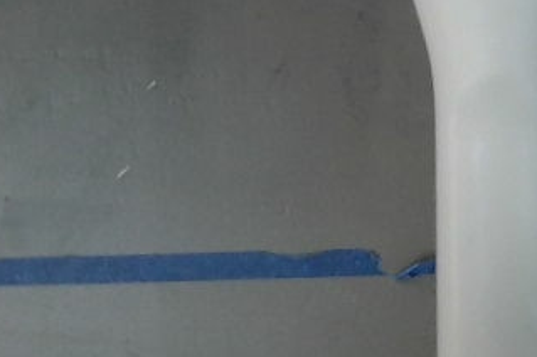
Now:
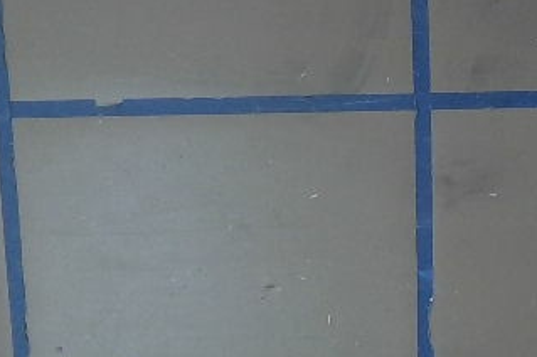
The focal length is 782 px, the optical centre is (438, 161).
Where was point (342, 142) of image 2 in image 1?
out of view
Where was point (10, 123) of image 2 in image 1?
out of view
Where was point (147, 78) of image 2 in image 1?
out of view
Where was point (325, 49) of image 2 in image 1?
out of view
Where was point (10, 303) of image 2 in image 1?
out of view
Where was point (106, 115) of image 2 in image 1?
out of view
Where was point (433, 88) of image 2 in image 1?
out of view
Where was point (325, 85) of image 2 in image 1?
out of view
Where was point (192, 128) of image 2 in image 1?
out of view
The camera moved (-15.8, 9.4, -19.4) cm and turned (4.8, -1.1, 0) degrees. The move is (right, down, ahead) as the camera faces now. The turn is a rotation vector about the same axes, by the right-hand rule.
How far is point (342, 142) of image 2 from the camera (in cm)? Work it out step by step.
Same point in image 1: out of view, so can't triangulate
Depth by eye: about 45.6 cm
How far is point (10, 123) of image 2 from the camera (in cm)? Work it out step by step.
Same point in image 1: out of view, so can't triangulate
Depth by eye: about 45.3 cm
